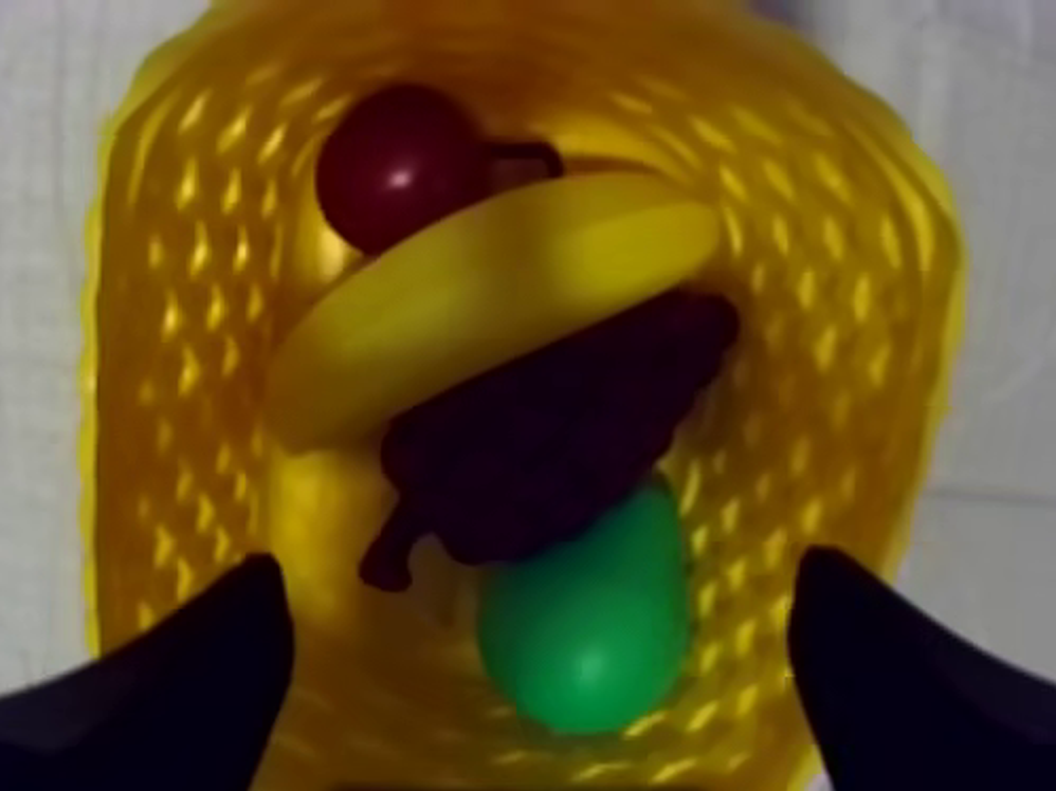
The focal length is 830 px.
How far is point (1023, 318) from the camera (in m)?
0.272
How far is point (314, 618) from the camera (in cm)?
25.2
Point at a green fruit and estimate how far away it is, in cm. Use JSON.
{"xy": [583, 629], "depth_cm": 22.0}
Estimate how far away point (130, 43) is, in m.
0.208
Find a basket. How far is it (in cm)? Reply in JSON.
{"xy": [671, 87], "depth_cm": 18.8}
